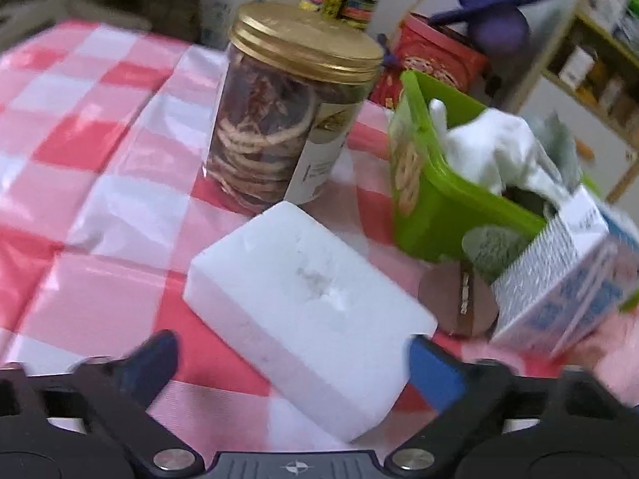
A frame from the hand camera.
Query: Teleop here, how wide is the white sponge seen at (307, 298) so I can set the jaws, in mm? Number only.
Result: 69
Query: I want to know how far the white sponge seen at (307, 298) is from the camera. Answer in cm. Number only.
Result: 16.6
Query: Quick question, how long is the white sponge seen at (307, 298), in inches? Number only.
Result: 3.9
